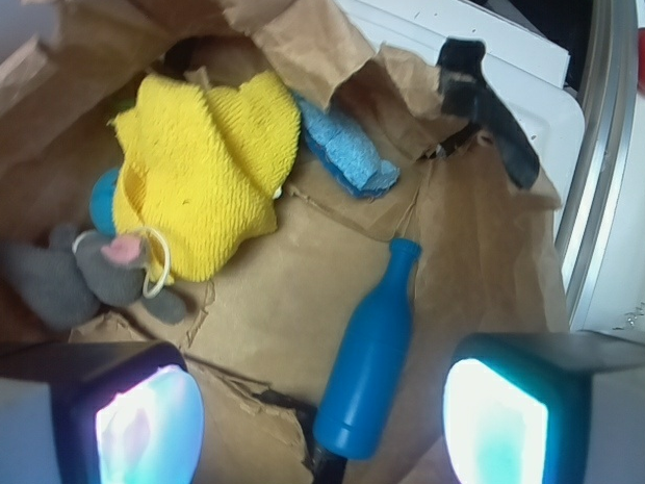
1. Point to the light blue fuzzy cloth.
(346, 151)
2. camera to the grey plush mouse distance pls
roughly 15 cm
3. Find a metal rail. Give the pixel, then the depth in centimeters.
(607, 146), 22 cm
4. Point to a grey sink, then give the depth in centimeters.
no grey sink visible
